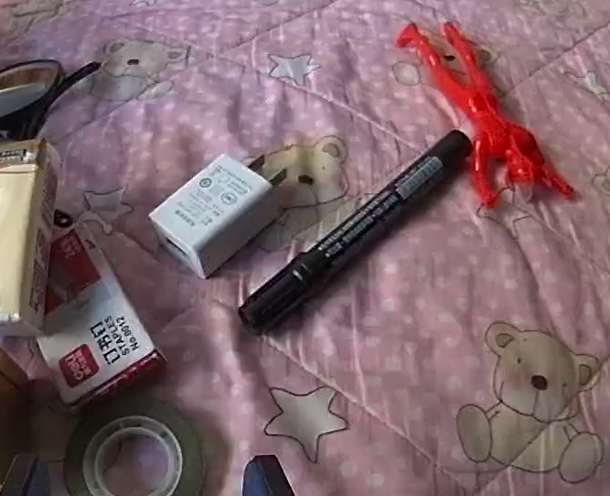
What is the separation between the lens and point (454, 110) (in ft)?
0.914

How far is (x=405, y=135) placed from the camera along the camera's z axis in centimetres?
26.8

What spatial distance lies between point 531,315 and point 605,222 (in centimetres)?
7.2

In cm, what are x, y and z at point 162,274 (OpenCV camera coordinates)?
(-5.7, 1.0, 22.2)

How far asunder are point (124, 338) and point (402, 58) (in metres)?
0.215

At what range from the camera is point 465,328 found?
0.690 feet

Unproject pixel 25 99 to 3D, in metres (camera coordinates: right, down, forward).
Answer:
(-0.137, -0.081, 0.257)

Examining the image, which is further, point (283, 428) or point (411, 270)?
point (411, 270)

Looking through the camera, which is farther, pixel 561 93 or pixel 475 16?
pixel 475 16

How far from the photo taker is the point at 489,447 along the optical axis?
18.5 centimetres

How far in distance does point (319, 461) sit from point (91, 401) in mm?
82

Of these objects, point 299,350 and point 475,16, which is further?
point 475,16

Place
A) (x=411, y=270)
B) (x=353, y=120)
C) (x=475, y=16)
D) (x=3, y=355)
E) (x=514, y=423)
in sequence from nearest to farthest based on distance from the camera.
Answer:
(x=3, y=355) → (x=514, y=423) → (x=411, y=270) → (x=353, y=120) → (x=475, y=16)

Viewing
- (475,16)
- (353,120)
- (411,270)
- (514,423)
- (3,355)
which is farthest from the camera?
(475,16)

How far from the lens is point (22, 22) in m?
0.338

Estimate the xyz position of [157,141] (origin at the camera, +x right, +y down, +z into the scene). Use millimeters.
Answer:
(-68, -52, 262)

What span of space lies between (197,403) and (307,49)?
0.674ft

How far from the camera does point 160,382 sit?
193 millimetres

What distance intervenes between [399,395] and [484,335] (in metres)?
0.043

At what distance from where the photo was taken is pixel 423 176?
23.9 centimetres

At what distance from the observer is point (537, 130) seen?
0.275 meters

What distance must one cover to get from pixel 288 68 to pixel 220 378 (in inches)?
6.89

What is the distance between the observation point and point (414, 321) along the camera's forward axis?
212 millimetres
